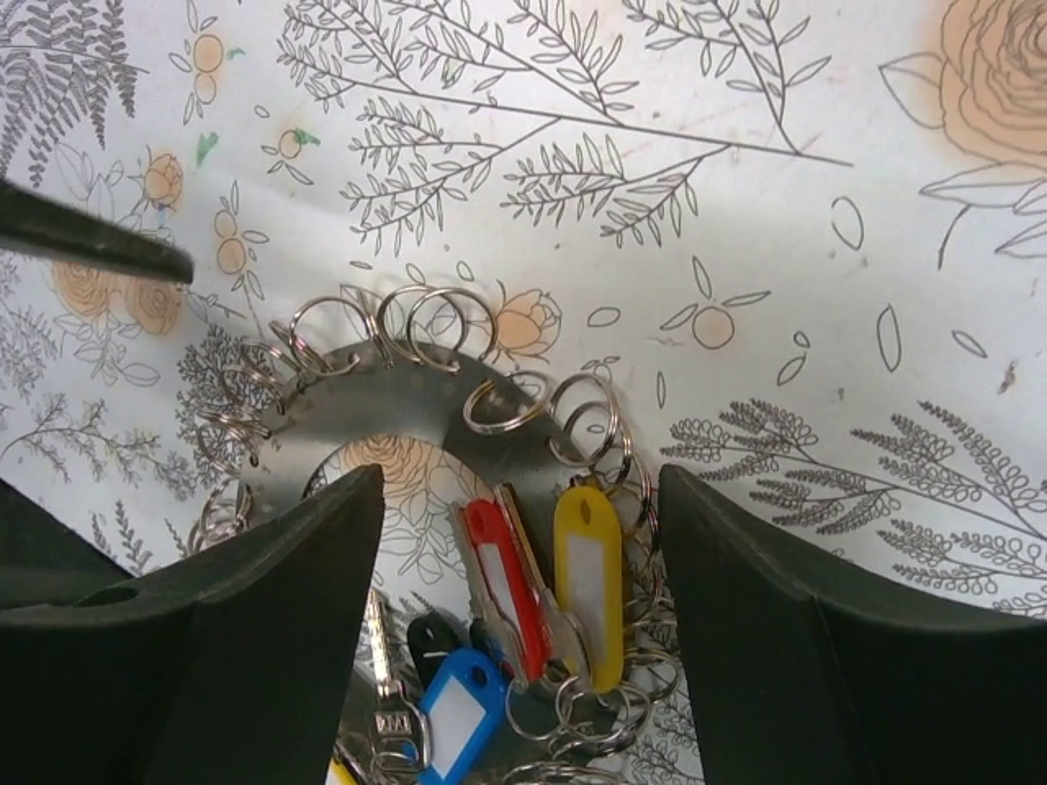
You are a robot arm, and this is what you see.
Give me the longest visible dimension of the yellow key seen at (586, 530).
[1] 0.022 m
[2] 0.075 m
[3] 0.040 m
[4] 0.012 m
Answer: 3
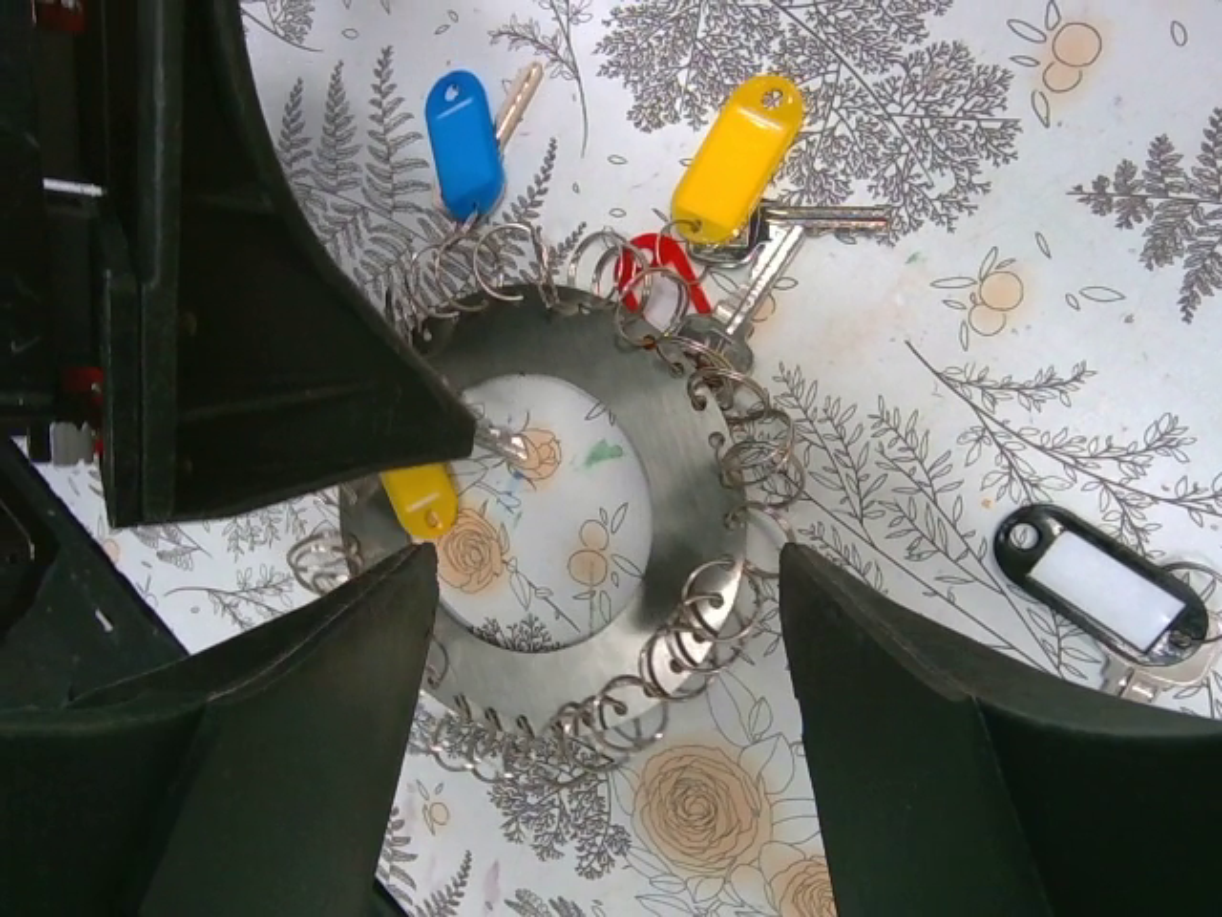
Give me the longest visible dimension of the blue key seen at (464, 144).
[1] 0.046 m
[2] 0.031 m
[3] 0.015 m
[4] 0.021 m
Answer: 1
